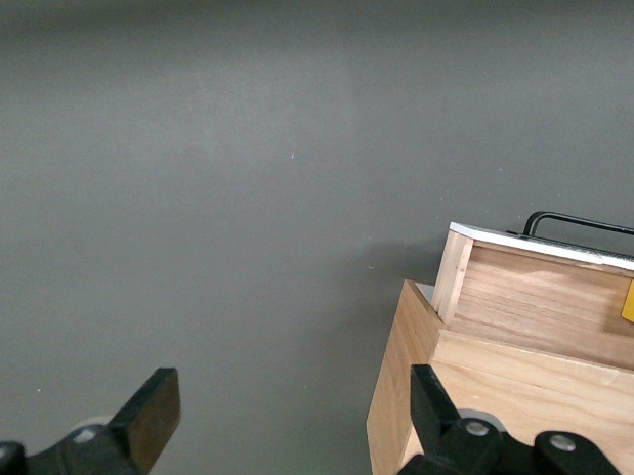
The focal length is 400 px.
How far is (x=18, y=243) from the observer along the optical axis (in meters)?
0.63

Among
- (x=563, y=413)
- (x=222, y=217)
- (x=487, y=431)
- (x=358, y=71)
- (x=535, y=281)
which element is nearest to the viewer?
(x=487, y=431)

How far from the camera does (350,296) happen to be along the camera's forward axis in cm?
61.5

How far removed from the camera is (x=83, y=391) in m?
0.66

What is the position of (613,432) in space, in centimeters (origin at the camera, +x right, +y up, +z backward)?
(31.2, -20.6, -41.0)

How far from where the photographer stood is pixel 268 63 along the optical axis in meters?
0.56

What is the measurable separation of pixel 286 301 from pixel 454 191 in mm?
303

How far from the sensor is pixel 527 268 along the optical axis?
1.546 feet

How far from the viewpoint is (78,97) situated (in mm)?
584

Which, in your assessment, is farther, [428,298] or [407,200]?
[407,200]

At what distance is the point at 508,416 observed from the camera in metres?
0.41

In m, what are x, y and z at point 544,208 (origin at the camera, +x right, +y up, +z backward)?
(0.337, 0.043, -0.580)

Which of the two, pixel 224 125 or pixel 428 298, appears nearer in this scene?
pixel 428 298

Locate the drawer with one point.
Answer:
[544,300]

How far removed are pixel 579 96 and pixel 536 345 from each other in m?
0.35

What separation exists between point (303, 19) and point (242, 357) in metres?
0.52

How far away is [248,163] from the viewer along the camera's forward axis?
23.17 inches

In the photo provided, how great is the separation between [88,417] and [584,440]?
777mm
